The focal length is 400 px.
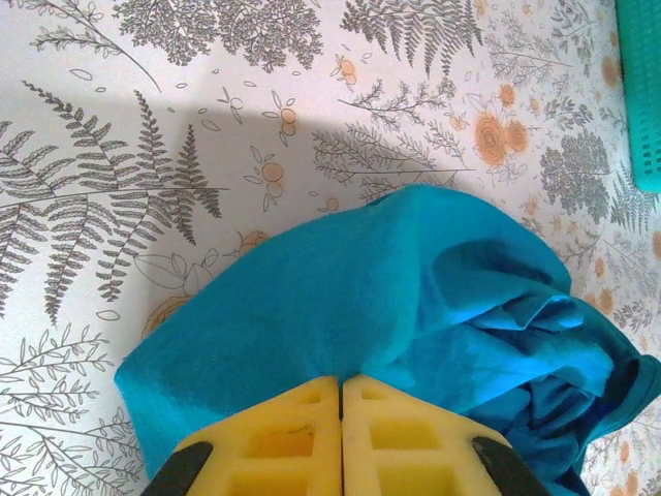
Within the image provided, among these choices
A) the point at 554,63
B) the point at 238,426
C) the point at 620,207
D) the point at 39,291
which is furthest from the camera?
the point at 620,207

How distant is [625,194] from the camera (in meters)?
0.492

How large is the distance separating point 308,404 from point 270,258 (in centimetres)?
10.7

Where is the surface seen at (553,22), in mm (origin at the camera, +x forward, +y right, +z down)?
(427, 235, -243)

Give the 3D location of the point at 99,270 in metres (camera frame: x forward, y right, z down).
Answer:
(0.179, -0.105, 0.010)

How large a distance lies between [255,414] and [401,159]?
0.241 metres

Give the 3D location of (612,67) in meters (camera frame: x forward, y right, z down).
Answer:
(0.504, 0.353, -0.229)

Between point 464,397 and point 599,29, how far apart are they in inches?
20.20

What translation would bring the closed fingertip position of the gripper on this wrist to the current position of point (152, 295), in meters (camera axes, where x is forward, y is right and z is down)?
(0.096, -0.088, -0.012)

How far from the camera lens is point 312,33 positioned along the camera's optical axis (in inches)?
9.96

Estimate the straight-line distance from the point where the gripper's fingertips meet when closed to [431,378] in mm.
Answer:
136

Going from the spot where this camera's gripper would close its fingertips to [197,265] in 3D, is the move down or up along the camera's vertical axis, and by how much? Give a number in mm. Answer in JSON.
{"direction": "up", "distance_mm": 26}

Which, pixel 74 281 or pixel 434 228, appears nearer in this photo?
pixel 74 281

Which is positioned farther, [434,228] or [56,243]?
[434,228]

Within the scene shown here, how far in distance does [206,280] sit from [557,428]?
0.241 m

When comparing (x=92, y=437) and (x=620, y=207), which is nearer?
(x=92, y=437)

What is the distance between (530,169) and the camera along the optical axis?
377mm

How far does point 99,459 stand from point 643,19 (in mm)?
687

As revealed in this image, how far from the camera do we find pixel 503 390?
0.218 meters

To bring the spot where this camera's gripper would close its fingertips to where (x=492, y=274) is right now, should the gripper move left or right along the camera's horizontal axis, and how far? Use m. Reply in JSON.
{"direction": "right", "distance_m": 0.090}

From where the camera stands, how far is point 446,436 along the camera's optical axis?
0.064 m

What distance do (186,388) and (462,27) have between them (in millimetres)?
347

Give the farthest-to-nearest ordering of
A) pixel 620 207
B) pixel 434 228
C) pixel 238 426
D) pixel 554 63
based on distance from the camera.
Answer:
1. pixel 620 207
2. pixel 554 63
3. pixel 434 228
4. pixel 238 426

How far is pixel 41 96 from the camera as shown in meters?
0.172

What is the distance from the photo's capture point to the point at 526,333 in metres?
0.228

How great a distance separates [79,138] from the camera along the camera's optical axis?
17.9cm

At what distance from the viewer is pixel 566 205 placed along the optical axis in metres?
0.410
